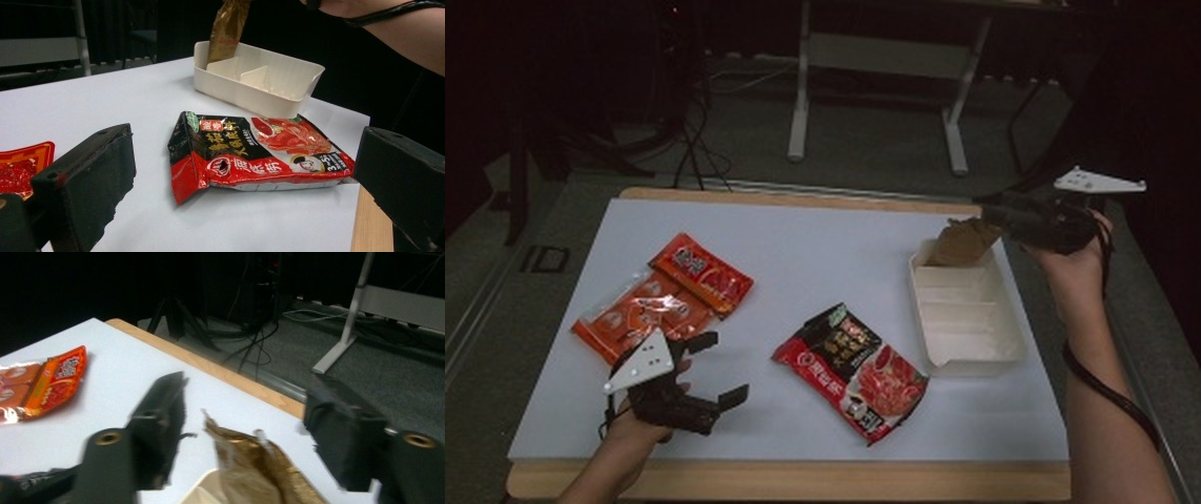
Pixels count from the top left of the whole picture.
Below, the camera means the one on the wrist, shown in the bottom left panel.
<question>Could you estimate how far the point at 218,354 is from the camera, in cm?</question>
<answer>approx. 165.9 centimeters</answer>
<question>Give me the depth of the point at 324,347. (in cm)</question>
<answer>approx. 166.6 centimeters</answer>
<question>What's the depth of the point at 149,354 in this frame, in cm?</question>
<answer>approx. 55.6 centimeters</answer>
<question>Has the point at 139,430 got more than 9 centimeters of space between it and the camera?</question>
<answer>no</answer>
